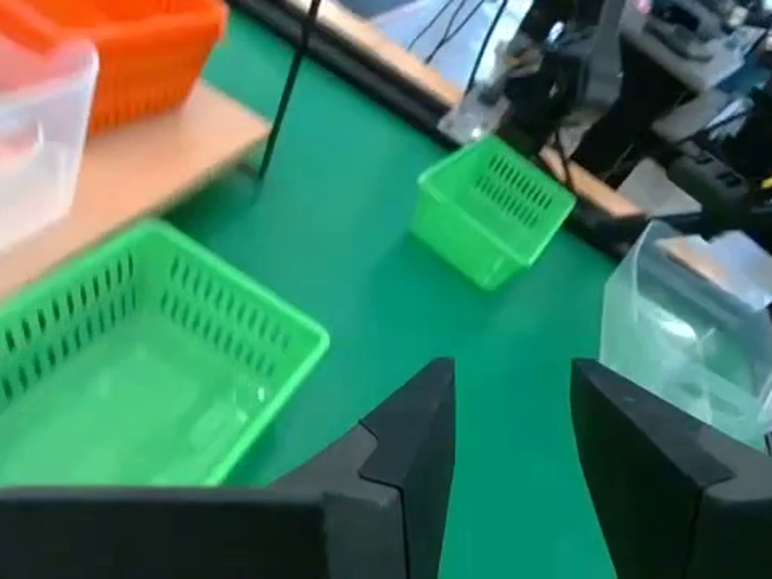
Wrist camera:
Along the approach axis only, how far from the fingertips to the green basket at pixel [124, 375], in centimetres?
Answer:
Close to 13.6cm.
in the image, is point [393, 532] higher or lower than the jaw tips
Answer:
In the image, point [393, 532] appears lower than the jaw tips.
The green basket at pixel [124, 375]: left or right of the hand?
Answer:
Left for the green basket at pixel [124, 375].
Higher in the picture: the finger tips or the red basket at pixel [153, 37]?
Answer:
The red basket at pixel [153, 37] is higher in the picture.
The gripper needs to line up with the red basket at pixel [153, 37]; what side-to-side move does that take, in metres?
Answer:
Estimate: 0.174m left.
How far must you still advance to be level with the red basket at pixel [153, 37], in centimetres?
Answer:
20.8cm forward.
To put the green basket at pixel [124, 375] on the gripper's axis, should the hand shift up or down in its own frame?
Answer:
Move the gripper down.
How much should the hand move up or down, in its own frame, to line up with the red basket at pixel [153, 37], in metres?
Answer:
Go 0.090m up.
